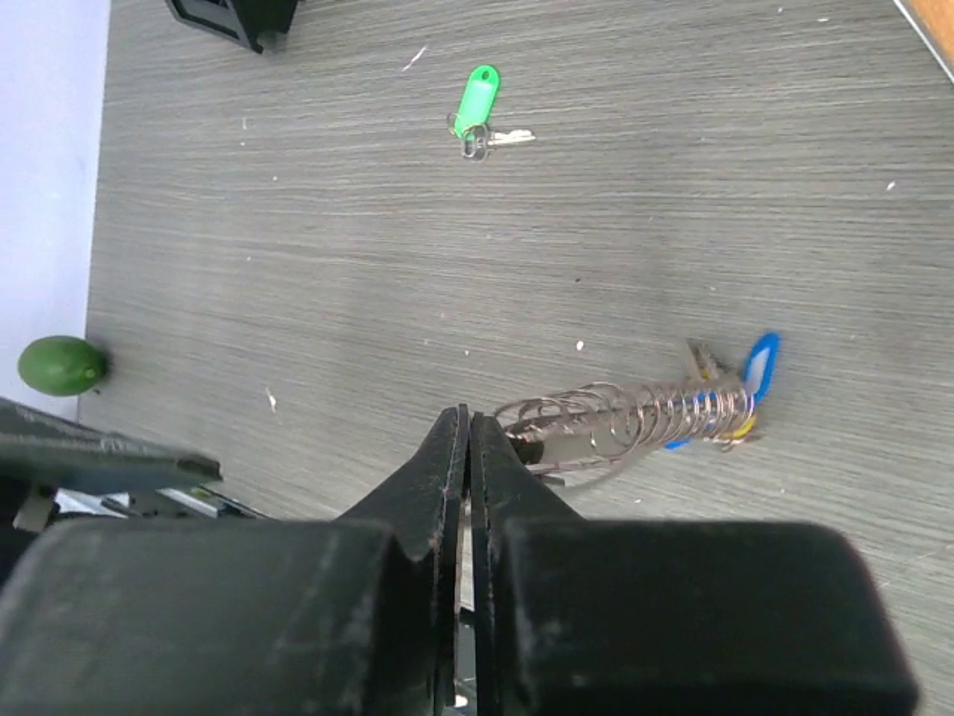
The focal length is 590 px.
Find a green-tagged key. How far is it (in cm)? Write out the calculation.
Pixel: (482, 88)
Endpoints: (458, 138), (494, 67)
Size in pixels = sqrt((494 - 458)**2 + (138 - 67)**2) = 80 px
Actual size ~ 5.0 cm
Depth = focal length * actual size / size in pixels = 590 * 5.0 / 80 = 36.9 cm
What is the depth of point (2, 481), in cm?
21.5
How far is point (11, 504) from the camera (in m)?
0.22
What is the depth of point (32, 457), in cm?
18.4
